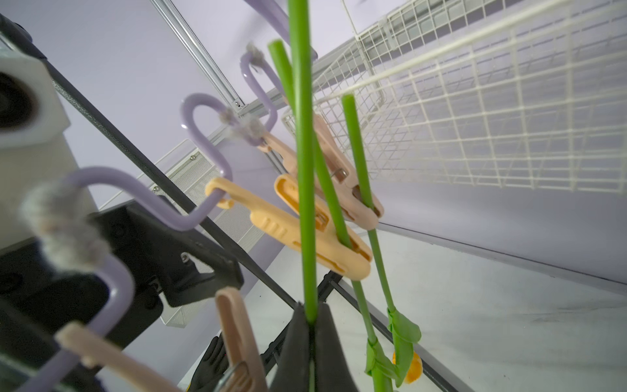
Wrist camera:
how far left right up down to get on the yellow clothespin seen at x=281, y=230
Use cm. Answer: left by 1.3, then up by 3.3
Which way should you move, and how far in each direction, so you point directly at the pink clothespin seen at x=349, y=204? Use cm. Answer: right by 1.8, then up by 3.6
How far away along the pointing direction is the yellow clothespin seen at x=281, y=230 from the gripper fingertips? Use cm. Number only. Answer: 1.3
